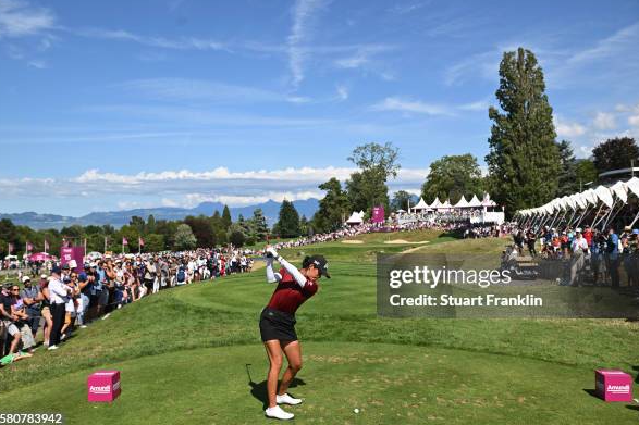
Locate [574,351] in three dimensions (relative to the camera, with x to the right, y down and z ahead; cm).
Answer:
(653, 358, 1264)

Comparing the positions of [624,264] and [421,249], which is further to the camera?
[421,249]

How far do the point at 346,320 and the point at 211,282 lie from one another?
45.8 feet

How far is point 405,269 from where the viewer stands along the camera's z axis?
1617 centimetres

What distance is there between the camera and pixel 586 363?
11.7 meters

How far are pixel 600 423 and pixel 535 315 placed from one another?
8915 millimetres

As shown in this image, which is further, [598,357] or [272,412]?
[598,357]

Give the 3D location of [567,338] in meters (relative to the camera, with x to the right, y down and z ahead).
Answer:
(6.99, 3.56, 13.89)

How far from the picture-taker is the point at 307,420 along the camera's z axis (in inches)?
309

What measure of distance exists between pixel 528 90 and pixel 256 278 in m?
54.5

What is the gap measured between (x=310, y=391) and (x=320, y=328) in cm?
617

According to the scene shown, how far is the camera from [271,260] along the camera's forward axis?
8254 millimetres

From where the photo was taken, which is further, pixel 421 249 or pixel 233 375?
pixel 421 249

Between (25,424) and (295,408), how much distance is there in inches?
172

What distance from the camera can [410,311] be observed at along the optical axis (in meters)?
16.5

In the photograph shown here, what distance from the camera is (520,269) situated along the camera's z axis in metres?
17.4

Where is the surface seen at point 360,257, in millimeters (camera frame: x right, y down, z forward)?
(4810, 5208, 57220)

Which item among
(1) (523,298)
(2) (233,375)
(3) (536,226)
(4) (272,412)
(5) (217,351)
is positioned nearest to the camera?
(4) (272,412)

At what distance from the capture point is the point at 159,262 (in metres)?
30.1

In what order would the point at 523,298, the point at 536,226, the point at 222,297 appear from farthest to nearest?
the point at 536,226
the point at 222,297
the point at 523,298

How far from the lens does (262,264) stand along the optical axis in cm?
4910

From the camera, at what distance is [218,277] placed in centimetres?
3403

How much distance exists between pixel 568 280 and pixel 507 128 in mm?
53503
